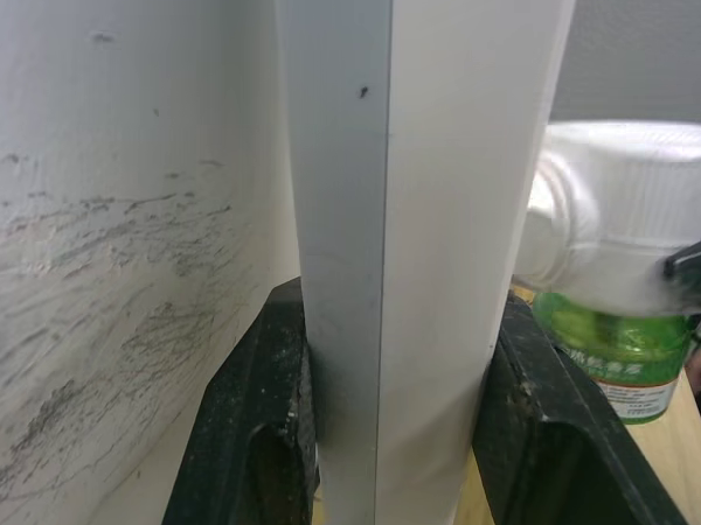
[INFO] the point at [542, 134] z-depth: 5.5 centimeters
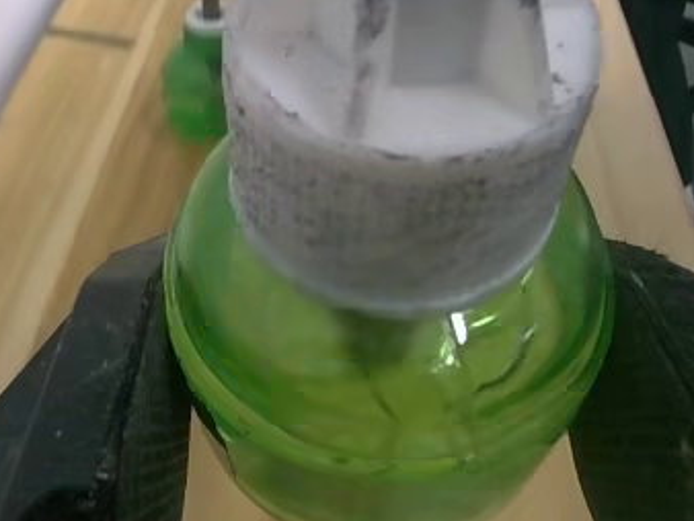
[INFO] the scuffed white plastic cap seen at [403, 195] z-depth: 5.5 centimeters
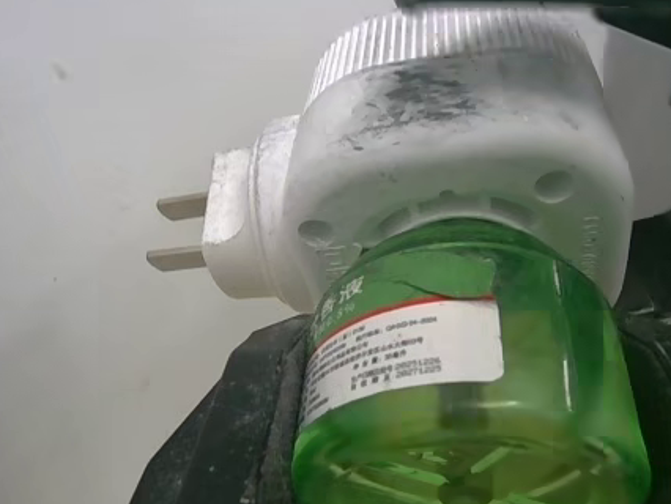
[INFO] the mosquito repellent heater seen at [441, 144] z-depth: 7.9 centimeters
